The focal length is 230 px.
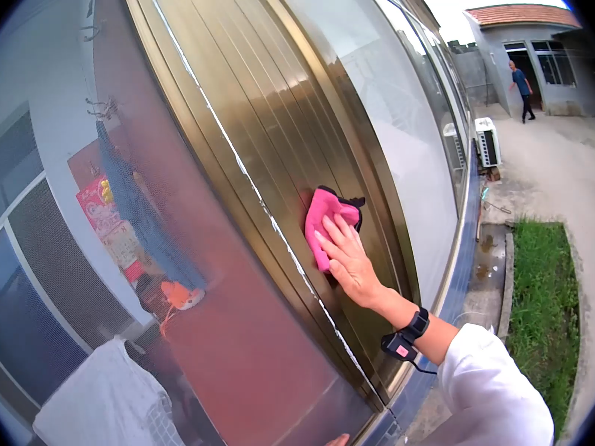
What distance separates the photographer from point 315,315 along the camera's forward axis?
0.323 metres

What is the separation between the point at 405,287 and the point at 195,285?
29.92 inches

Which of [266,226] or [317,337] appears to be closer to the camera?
[266,226]

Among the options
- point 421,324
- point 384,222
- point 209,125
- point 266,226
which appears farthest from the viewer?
point 384,222

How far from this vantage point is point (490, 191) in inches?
88.13

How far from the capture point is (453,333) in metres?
0.294

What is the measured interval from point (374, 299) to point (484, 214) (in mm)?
2555

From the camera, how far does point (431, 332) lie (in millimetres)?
300

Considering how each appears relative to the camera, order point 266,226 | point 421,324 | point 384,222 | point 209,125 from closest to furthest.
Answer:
point 209,125 < point 266,226 < point 421,324 < point 384,222

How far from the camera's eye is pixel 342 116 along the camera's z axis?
39.1cm

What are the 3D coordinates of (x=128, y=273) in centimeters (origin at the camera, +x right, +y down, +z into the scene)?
(-106.3, 31.4, 112.8)

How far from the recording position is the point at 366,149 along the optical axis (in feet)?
1.355

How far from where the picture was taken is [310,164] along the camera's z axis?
1.159 feet

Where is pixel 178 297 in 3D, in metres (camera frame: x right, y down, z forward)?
(-0.658, 0.411, 1.097)

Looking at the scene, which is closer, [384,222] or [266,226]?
[266,226]

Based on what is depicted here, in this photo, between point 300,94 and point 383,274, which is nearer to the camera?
point 300,94

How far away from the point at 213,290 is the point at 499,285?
2.177 meters

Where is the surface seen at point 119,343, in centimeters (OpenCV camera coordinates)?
(-107.8, 73.7, 93.1)

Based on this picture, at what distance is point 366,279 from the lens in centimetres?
32.9

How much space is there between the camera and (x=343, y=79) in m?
0.376

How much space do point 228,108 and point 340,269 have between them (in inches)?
10.71

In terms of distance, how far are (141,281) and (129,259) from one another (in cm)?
15.4

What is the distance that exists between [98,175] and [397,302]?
4.871 ft
